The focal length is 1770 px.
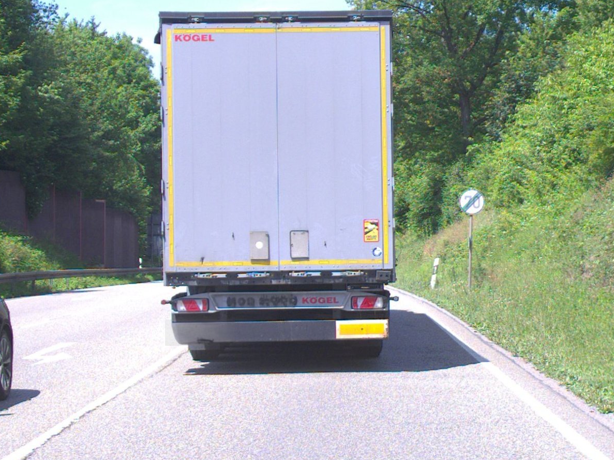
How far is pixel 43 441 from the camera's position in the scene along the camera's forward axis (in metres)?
13.0

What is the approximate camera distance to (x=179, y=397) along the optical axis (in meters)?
16.5

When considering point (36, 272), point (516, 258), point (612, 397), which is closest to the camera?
point (612, 397)

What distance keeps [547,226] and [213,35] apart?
88.8 feet

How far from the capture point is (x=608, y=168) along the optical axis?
43.5 metres

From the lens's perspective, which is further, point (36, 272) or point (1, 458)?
point (36, 272)

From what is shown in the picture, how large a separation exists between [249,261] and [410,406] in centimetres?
399

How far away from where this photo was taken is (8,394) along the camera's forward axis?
663 inches

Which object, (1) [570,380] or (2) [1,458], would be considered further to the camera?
(1) [570,380]

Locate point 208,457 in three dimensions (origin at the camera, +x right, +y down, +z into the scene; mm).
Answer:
(-665, 1520, 11942)

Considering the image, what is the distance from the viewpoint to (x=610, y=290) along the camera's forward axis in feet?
98.1

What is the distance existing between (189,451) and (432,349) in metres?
11.4

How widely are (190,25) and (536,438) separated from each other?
777 centimetres

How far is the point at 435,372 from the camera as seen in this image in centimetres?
1923

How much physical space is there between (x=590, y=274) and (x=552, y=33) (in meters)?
47.8

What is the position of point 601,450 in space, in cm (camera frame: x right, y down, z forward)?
(198, 147, 1181)

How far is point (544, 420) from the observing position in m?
13.9

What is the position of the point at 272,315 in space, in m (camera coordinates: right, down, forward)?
(-0.38, 0.96, 20.04)

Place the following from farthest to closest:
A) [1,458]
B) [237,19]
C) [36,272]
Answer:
[36,272] > [237,19] > [1,458]

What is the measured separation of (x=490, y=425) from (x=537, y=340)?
10333mm

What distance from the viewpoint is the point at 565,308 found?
3067 cm

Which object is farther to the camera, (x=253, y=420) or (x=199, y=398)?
(x=199, y=398)

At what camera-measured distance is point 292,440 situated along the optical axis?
12.8m
